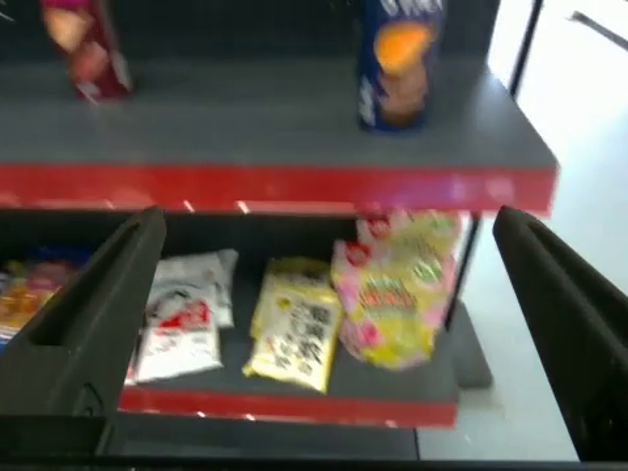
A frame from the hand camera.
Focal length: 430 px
<question>Camera-to-spot at pixel column 232, row 272 range?</question>
<answer>Approx. 84.6 cm.</answer>
<question>Find a shelf. Give the pixel, then the depth in cm. Answer 'skip' if you can't see it.</question>
<answer>column 204, row 131, 43.1 cm</answer>
<question>Find the blue can and give the pixel. Answer 'skip' if you can't see it.</question>
<answer>column 401, row 66</answer>
